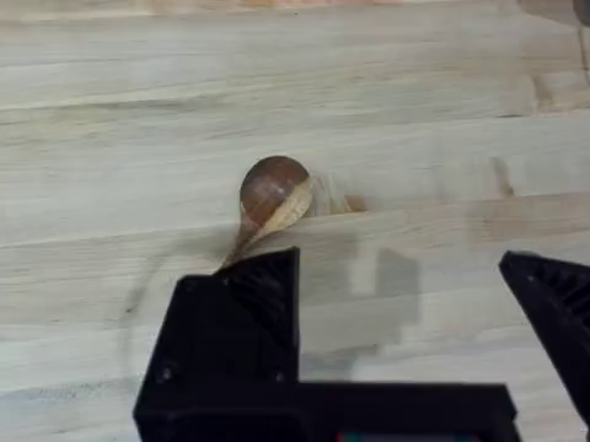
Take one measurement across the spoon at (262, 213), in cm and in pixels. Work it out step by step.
Actual size ≈ 5.8 cm
Edges: (239, 208), (295, 222)
Size in pixels = √((295 − 239)² + (222 − 208)²) = 58 px
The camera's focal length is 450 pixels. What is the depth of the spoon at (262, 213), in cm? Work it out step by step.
Distance from the camera = focal length × actual size / size in pixels = 450 × 5.8 / 58 = 45.0 cm
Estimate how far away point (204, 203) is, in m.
0.460
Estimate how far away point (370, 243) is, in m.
0.470
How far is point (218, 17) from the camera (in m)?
0.482
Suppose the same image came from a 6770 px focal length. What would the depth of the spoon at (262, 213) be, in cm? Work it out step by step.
Distance from the camera = focal length × actual size / size in pixels = 6770 × 5.8 / 58 = 677.0 cm
